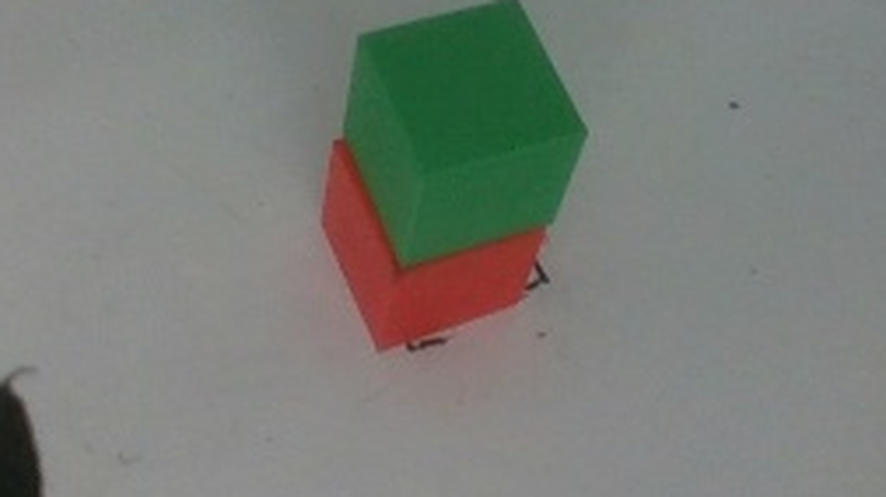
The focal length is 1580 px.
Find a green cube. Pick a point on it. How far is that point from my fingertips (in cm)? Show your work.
Where the fingertips would meet: at (539, 469), depth ≈ 11.9 cm
Green cube: at (467, 131), depth ≈ 41.5 cm
Ahead = object depth − fingertip depth = 41.5 − 11.9 = 29.6 cm
Right of the fingertips ≈ -1.0 cm
Down from the fingertips ≈ -1.7 cm
Distance = √(ahead² + right² + down²) = √(29.6² + (-1.0)² + (-1.7)²) = 29.7 cm
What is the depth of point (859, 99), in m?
0.57
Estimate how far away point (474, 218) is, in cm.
44.0
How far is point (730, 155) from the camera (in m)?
0.55
